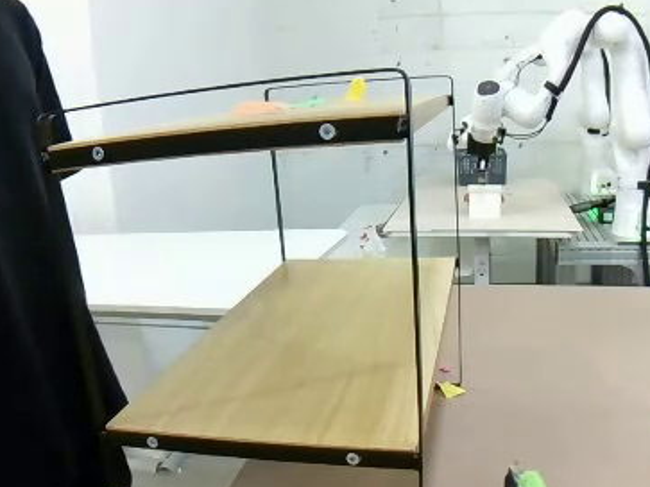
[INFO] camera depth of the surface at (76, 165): 0.34 m
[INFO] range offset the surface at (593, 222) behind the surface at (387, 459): 1.84 m
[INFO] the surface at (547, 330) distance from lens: 0.89 m
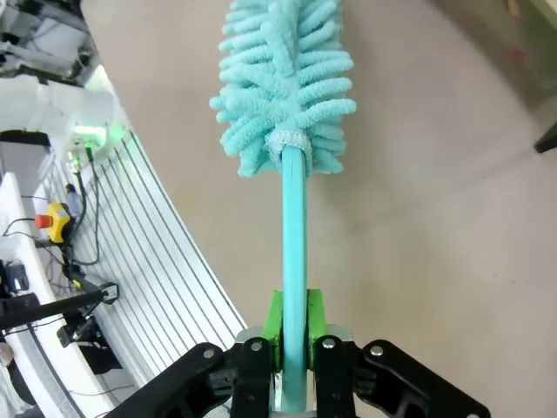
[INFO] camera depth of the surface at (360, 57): 0.31 m
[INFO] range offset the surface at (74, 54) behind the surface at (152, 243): 1.06 m
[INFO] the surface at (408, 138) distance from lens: 0.30 m
